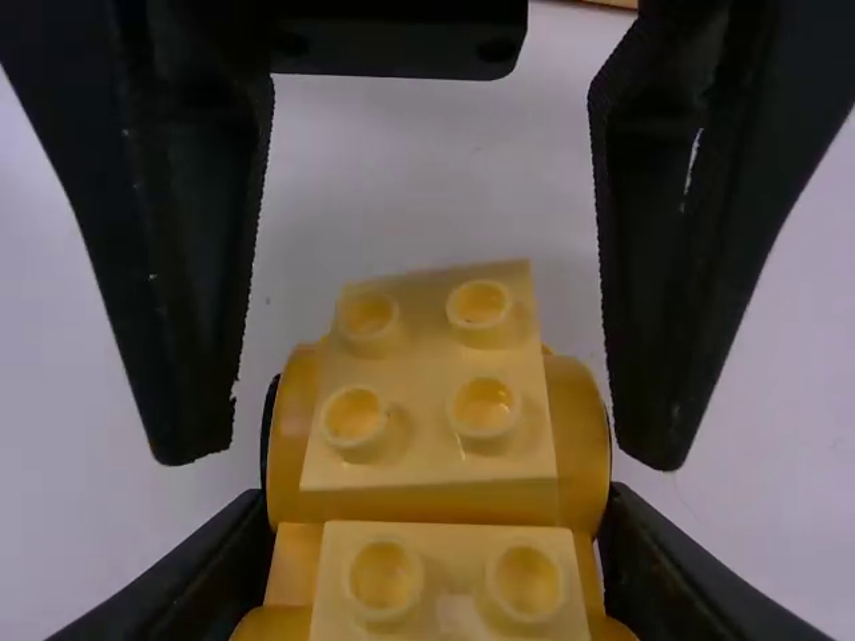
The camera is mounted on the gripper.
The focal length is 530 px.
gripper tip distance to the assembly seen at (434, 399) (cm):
3.3
